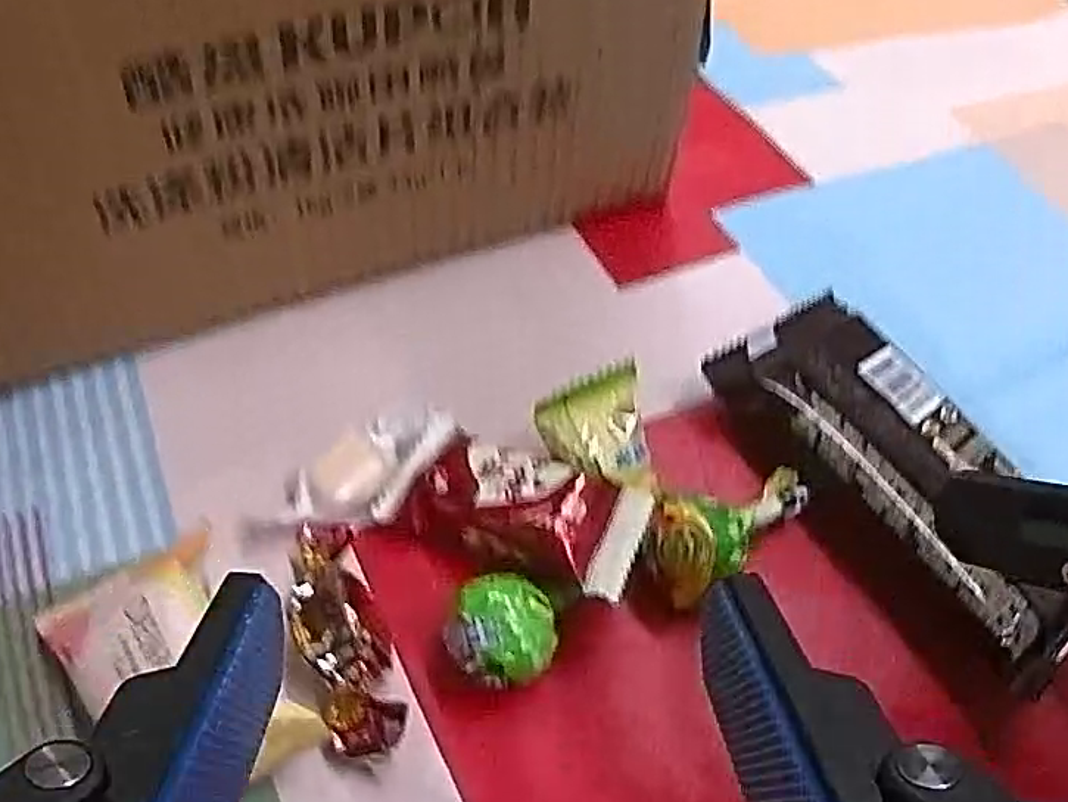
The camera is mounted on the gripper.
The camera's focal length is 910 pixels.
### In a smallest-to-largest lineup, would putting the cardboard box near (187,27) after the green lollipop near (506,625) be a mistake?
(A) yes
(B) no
(B)

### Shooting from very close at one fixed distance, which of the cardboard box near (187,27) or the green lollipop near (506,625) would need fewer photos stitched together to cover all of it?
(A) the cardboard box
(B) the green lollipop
(B)

